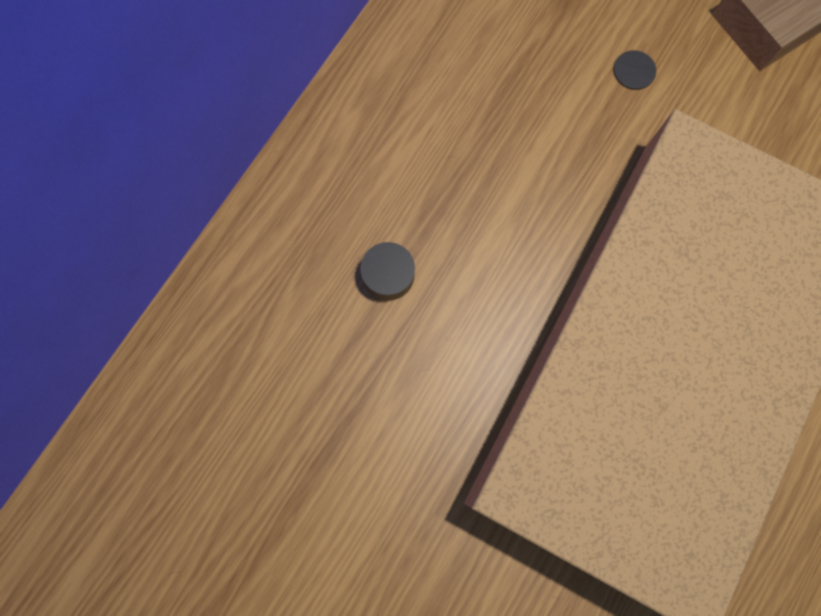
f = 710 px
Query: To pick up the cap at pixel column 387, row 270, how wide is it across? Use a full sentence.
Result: The cap at pixel column 387, row 270 has a width of 0.029 m.
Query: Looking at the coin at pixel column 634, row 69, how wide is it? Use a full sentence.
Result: The estimated width of the coin at pixel column 634, row 69 is 0.026 m.
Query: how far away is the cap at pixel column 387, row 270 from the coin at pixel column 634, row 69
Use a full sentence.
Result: In the real scene, the coin at pixel column 634, row 69 and the cap at pixel column 387, row 270 are separated by 0.196 m, point to point.
